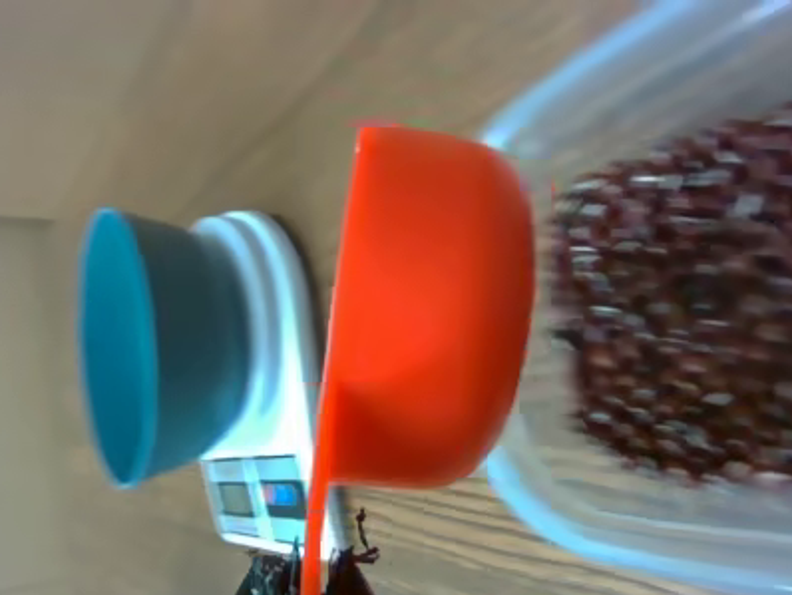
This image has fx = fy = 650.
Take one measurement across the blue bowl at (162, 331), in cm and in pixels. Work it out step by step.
Real span: about 13.6 cm
Edges: (163, 223), (163, 470)
Span in pixels = 470 - 223 = 247 px
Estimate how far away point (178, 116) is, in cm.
56.3
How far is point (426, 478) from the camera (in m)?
0.103
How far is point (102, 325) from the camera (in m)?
0.459
